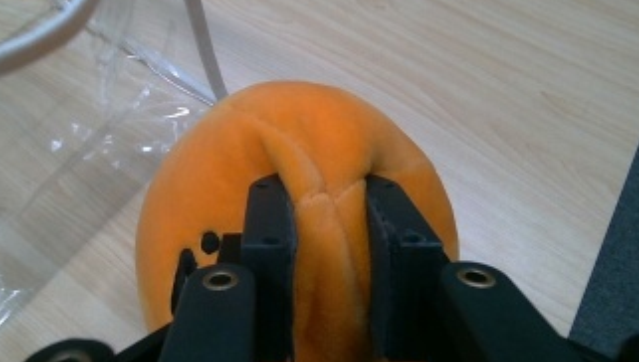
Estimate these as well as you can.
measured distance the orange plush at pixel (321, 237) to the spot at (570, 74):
0.37 metres
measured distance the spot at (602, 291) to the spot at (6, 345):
1.09 metres
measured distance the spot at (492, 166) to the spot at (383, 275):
0.28 metres
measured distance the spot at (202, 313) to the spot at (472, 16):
0.41 metres
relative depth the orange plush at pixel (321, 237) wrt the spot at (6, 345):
-0.16 metres
